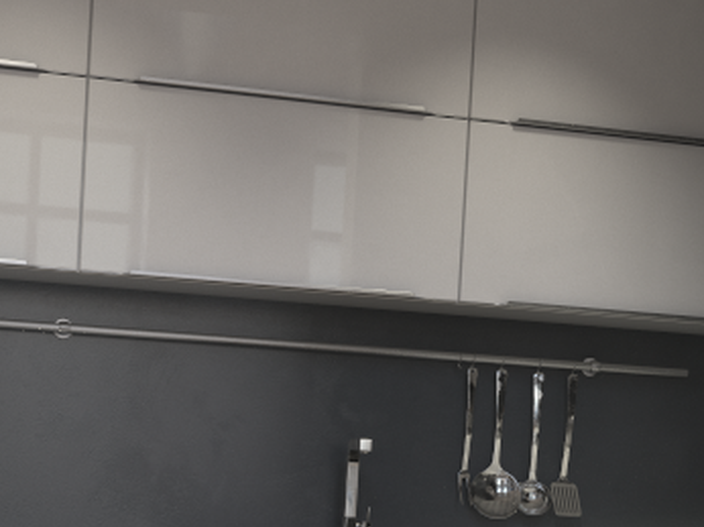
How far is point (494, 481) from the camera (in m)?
4.26
